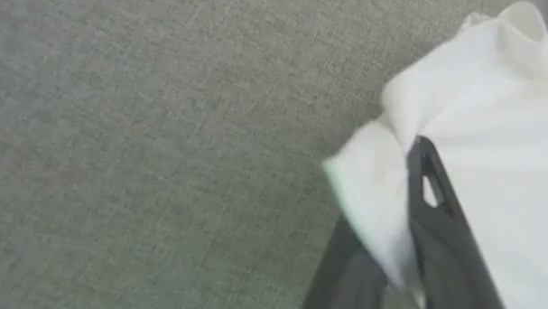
> How far away does pixel (x=38, y=286) sit from the point where this was shot? Give it in centimeters.
14.5
> Quick check: how far is pixel (x=99, y=303) from pixel (x=38, y=286)? Give it in centimeters.
1.7
> If you stretched a string from pixel (x=277, y=20) straight to pixel (x=320, y=217), how long would it be? Give it in centimeters.
7.4
